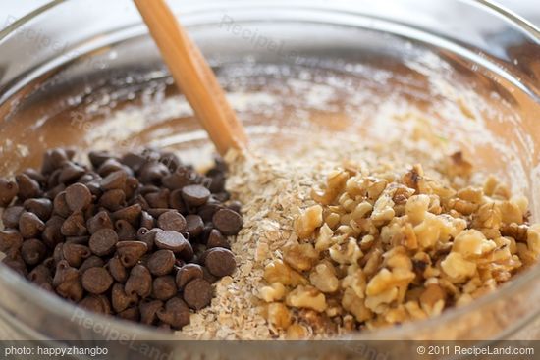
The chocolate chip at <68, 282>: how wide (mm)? 9 mm
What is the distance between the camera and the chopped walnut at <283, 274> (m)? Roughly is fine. 0.34 m
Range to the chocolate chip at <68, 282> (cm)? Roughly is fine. 34 cm
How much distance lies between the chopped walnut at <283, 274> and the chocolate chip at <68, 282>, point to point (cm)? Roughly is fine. 7 cm
